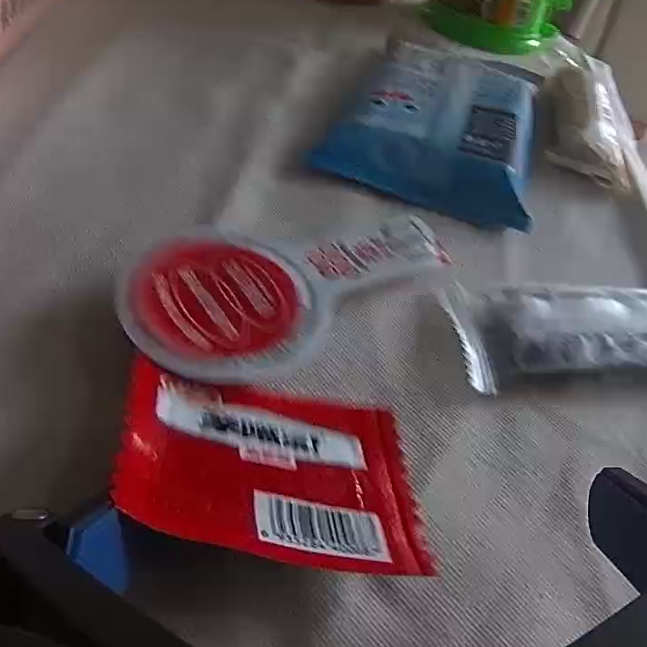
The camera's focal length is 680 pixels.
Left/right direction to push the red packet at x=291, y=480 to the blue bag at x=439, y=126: right.
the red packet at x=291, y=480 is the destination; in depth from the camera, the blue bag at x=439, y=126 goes closer
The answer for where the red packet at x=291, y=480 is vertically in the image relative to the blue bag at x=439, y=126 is down.
